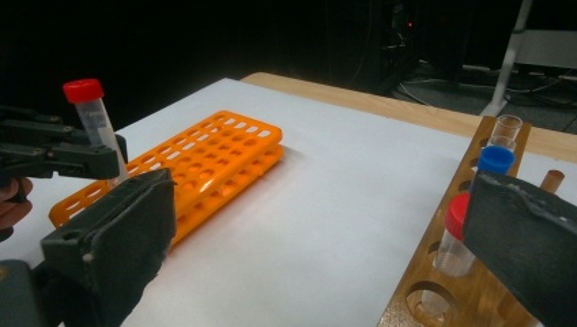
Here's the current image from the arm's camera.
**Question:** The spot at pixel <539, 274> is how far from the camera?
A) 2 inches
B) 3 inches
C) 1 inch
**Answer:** B

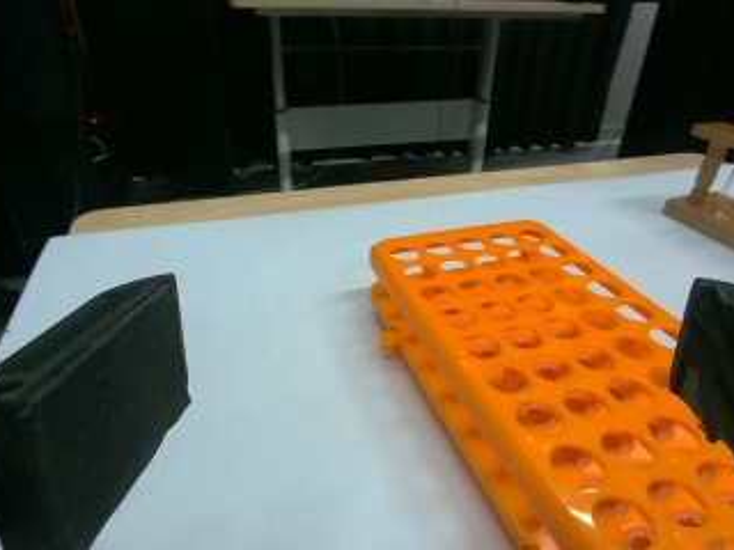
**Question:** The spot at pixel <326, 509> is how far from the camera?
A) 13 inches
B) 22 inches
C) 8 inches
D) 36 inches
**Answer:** C

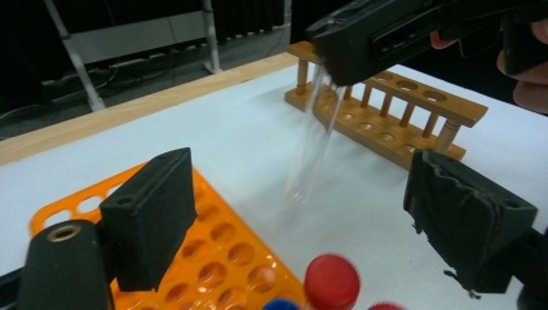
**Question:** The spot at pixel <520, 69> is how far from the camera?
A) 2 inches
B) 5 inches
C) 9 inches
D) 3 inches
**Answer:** B

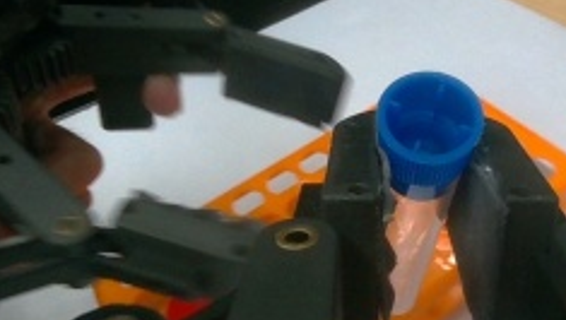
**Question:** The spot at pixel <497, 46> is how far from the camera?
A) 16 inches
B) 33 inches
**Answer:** A

